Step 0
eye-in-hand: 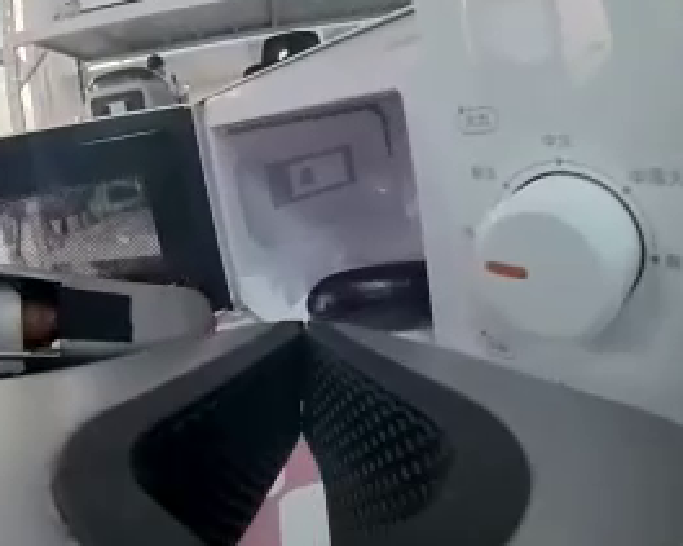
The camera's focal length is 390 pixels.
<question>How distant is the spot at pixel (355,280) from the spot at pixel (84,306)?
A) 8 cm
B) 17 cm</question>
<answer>B) 17 cm</answer>
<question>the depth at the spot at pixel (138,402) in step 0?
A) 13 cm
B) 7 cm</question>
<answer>B) 7 cm</answer>
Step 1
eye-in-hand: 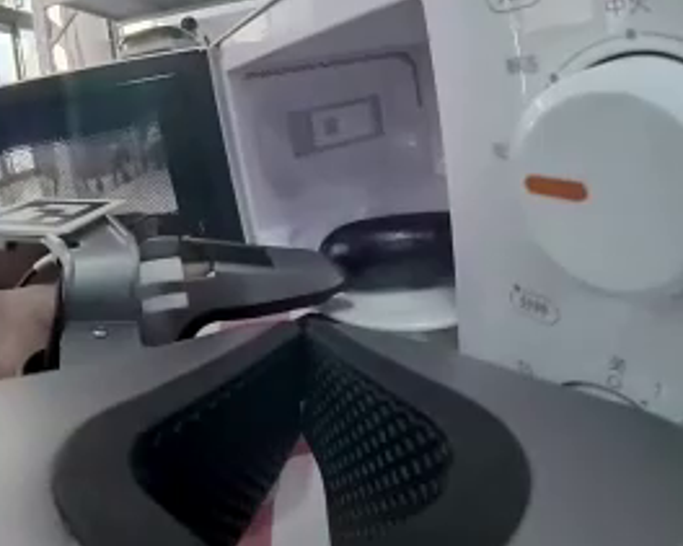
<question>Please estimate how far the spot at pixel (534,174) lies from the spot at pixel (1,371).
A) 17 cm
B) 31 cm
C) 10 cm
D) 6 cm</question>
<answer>A) 17 cm</answer>
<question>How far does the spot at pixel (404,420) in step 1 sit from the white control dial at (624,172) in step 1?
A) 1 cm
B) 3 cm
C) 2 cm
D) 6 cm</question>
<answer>D) 6 cm</answer>
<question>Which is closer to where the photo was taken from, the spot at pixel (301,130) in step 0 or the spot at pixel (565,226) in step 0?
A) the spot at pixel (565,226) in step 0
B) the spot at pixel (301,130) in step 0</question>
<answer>A) the spot at pixel (565,226) in step 0</answer>
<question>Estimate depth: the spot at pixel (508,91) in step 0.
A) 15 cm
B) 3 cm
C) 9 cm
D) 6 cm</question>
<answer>C) 9 cm</answer>
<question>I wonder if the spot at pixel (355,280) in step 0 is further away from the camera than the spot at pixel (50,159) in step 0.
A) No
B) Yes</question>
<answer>A) No</answer>
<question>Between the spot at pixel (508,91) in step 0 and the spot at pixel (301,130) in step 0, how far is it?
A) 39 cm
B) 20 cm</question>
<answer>A) 39 cm</answer>
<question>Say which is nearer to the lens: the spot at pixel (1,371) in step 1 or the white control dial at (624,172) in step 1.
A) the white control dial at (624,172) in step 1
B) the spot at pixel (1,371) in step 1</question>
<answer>A) the white control dial at (624,172) in step 1</answer>
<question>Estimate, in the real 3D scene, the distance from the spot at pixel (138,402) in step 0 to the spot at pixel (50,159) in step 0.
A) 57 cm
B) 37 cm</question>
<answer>B) 37 cm</answer>
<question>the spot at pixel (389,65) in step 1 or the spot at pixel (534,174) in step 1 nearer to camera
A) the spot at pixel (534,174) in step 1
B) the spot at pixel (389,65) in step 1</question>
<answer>A) the spot at pixel (534,174) in step 1</answer>
